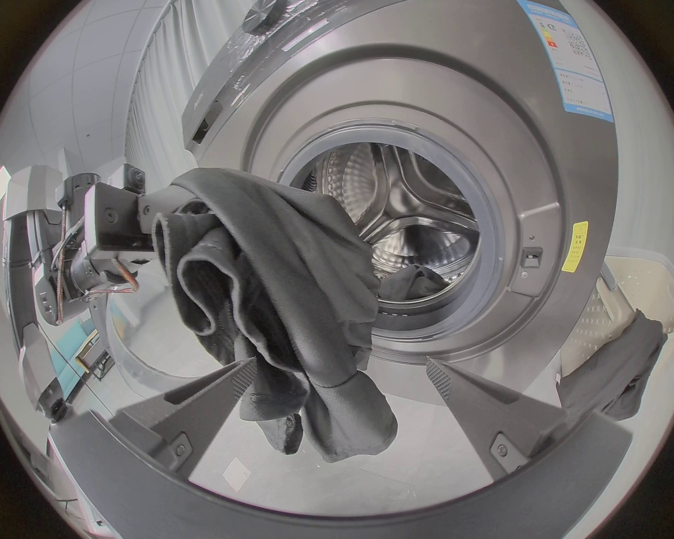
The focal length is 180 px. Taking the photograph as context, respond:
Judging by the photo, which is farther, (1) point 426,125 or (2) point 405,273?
(2) point 405,273

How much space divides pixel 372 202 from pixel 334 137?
331 millimetres

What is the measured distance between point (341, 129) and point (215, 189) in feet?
0.438

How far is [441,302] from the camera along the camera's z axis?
0.280 metres

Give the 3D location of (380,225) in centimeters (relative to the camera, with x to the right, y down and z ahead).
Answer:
(12.2, -12.5, 50.6)

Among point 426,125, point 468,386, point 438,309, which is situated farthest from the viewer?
point 438,309

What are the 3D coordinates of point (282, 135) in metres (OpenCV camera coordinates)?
(-0.067, -0.164, 0.187)

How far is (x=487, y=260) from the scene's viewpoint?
0.508ft

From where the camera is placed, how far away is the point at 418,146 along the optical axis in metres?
0.131

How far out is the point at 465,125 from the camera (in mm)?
106

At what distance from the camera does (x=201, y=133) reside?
0.225 m

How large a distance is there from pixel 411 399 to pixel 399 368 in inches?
6.88

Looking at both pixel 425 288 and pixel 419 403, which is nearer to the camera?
pixel 425 288

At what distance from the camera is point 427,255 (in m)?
0.511

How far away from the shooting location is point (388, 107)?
0.127m

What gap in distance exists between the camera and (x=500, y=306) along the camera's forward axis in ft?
0.572

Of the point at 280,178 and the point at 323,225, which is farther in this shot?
the point at 280,178

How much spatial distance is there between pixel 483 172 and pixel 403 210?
33.6 cm

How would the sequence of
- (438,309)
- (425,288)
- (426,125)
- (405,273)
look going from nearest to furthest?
(426,125)
(438,309)
(425,288)
(405,273)

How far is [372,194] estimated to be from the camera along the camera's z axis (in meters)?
0.463

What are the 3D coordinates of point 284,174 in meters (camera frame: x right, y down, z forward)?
(-0.067, -0.121, 0.212)

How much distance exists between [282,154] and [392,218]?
13.70 inches

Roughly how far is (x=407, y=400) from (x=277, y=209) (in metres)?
0.568
